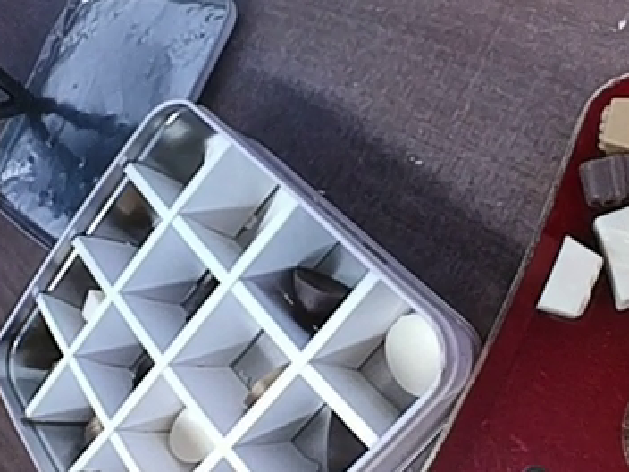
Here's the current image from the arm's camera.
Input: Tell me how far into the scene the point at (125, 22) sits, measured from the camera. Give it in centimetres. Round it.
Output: 39 centimetres from the camera.
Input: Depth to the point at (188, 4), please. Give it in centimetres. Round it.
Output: Approximately 37 centimetres.
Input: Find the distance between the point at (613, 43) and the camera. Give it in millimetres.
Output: Approximately 234 millimetres.
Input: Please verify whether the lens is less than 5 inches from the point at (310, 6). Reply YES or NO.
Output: NO
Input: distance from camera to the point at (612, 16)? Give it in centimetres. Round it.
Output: 24 centimetres, roughly.
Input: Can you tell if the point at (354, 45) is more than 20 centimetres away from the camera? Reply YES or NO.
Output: YES
